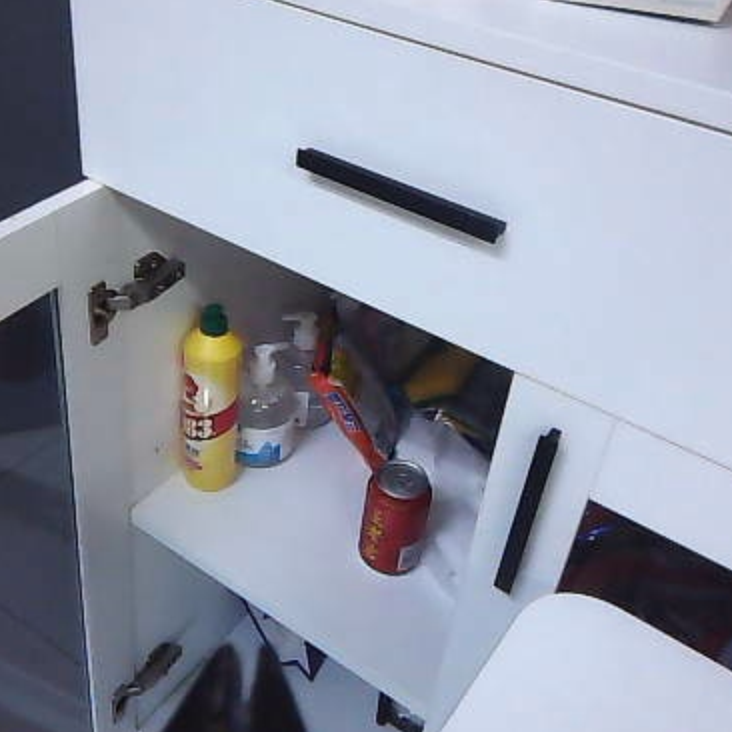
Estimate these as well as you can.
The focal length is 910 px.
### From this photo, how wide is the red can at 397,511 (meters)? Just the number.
0.060

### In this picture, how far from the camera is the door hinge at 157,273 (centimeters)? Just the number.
84.8

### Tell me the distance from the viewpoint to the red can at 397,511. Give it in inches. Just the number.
35.2

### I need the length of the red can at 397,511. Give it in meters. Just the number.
0.120

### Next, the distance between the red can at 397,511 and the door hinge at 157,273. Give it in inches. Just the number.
12.9

